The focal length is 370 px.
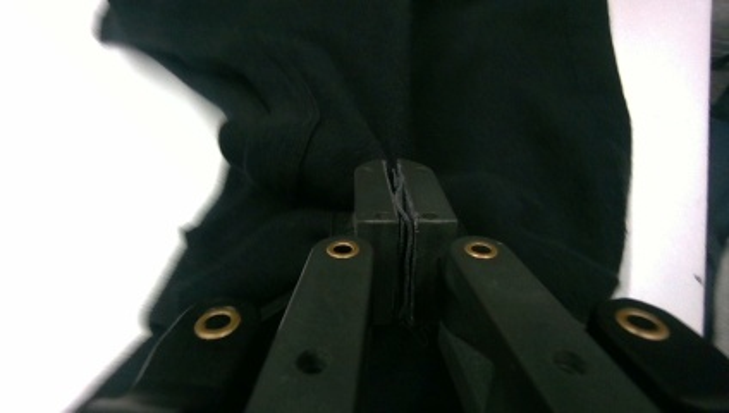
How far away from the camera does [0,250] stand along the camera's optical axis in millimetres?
171

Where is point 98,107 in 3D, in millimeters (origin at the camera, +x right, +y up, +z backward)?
(-151, 57, -211)

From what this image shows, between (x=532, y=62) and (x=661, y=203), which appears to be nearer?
(x=661, y=203)

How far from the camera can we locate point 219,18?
0.562 ft

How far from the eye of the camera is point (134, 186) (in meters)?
0.179

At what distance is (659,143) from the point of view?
150mm

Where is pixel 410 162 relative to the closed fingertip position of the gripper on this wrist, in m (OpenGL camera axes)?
(0.004, 0.016, -0.003)

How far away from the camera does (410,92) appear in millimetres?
156

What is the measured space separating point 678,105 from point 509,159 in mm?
81

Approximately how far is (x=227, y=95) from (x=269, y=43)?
2.9 centimetres

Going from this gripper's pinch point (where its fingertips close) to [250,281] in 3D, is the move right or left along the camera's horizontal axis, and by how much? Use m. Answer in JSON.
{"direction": "left", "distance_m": 0.044}

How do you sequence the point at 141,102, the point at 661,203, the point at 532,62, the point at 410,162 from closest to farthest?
the point at 410,162, the point at 661,203, the point at 532,62, the point at 141,102

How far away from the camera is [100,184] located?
0.598ft

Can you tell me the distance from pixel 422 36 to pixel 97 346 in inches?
7.34

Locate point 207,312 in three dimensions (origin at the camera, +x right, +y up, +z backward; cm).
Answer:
(-2.6, -1.8, -6.2)

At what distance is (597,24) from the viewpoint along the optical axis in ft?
0.553

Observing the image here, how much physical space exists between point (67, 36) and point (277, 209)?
23.4 centimetres

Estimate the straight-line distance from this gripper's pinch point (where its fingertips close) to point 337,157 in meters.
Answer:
0.032

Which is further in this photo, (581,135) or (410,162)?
(581,135)

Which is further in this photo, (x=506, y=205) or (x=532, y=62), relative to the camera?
(x=532, y=62)

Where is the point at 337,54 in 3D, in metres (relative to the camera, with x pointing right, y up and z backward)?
(-0.011, 0.063, -0.153)

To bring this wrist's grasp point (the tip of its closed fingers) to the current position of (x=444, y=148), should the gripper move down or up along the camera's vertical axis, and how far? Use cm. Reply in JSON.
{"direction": "up", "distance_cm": 2.5}

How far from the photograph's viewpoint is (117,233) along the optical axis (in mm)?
167

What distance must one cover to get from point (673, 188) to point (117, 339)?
0.222 m

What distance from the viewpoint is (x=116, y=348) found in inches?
5.56

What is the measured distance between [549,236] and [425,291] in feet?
0.222

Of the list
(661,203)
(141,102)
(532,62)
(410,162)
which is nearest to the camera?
(410,162)
